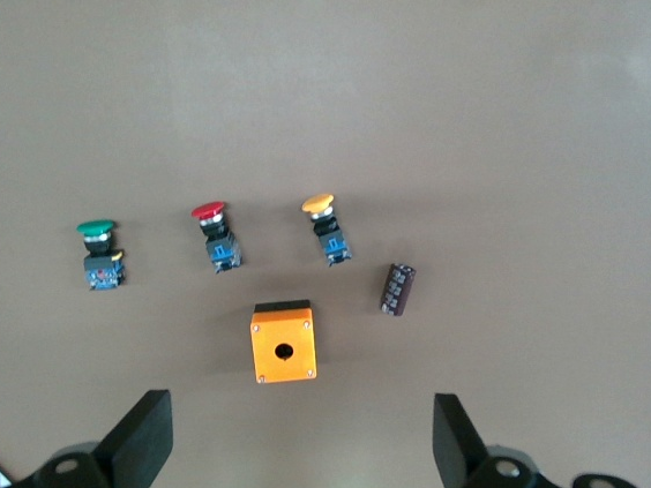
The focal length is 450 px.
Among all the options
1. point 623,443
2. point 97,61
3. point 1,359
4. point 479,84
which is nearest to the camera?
point 97,61

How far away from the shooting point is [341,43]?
505 millimetres

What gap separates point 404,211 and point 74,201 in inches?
15.64

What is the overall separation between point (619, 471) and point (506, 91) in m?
0.618

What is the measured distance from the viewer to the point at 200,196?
53.9 cm

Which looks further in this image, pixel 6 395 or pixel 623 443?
pixel 623 443

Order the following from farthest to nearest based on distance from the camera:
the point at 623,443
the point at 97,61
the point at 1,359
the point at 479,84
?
the point at 623,443, the point at 1,359, the point at 479,84, the point at 97,61

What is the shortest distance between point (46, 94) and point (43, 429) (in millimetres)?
434

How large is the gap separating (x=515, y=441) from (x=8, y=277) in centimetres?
72.7

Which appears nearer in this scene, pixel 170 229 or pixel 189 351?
pixel 170 229

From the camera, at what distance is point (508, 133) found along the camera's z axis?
21.40 inches

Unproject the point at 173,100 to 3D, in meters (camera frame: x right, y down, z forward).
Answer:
(-0.172, -0.163, 0.510)

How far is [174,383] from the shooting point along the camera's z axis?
599mm

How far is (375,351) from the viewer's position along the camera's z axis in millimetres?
607

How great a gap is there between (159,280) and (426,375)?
1.245 feet

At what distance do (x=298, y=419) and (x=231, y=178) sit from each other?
34.4cm

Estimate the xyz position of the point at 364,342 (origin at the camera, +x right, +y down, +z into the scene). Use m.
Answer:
(0.052, 0.132, 0.602)

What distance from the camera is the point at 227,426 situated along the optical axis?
2.037ft

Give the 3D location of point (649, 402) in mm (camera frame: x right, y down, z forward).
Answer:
(491, 240, 660)

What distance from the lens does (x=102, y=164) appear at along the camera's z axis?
522 millimetres

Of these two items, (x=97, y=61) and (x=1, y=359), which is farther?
(x=1, y=359)

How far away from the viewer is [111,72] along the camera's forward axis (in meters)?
0.498

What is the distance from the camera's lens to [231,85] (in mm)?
510
